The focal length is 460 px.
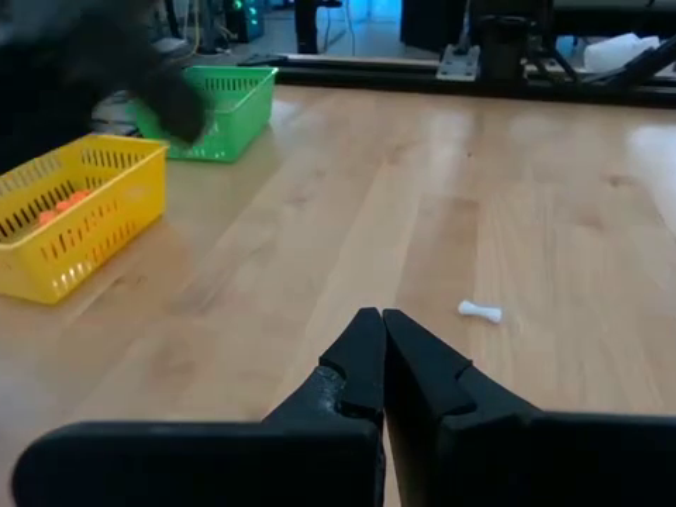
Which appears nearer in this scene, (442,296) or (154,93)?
(154,93)

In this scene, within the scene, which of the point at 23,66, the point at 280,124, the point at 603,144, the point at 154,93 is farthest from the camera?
the point at 280,124

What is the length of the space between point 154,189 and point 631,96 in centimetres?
55.7

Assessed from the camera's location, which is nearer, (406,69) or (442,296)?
(442,296)

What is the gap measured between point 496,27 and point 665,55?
193 mm

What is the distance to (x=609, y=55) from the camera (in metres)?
0.583

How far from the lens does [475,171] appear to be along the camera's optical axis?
428 mm

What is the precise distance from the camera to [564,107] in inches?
22.30

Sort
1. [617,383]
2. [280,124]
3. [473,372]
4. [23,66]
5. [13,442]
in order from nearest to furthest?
[473,372]
[23,66]
[13,442]
[617,383]
[280,124]

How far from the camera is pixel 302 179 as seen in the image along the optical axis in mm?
421

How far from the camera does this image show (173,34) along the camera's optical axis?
12.213 feet

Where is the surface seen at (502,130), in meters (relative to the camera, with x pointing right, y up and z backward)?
(0.181, 0.136, -0.506)

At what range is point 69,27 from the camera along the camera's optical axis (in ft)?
0.398

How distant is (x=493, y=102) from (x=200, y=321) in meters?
0.481

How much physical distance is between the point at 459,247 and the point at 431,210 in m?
0.052

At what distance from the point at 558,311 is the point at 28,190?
1.293 ft

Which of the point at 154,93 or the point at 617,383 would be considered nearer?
the point at 154,93

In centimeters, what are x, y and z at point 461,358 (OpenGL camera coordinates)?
(2.1, -1.8, -7.7)

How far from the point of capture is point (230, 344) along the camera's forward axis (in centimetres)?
25.8

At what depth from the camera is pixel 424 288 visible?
0.295 m

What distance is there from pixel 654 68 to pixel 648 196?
254mm

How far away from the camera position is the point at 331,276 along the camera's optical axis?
12.07 inches

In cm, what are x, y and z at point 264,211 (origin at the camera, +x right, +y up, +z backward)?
(-6.1, 3.4, -37.5)
